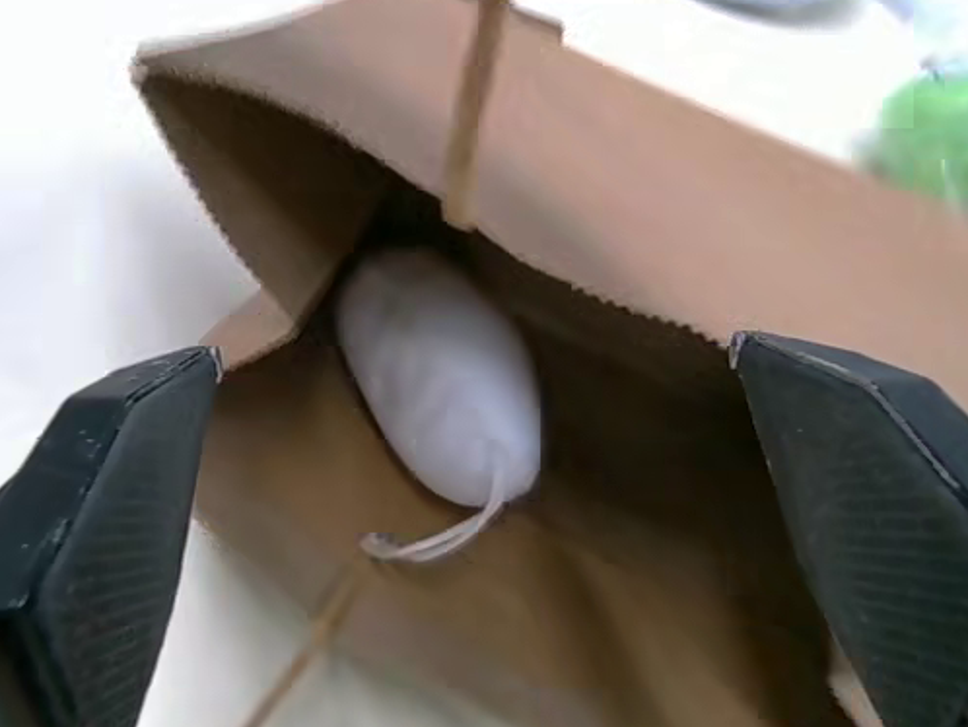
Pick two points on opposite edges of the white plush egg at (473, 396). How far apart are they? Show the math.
True span ~ 4.5 cm
Edges: (369, 410), (537, 389)
Apparent span = sqrt((537 - 369)**2 + (410 - 389)**2) = 169 px
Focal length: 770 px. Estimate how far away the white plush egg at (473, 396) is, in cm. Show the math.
Depth = focal length * true span / apparent span = 770 * 4.5 / 169 = 20.5 cm
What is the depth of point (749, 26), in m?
0.442
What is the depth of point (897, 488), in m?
0.067
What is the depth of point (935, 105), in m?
0.343
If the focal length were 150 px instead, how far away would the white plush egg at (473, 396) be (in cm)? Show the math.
Depth = focal length * true span / apparent span = 150 * 4.5 / 169 = 4.0 cm
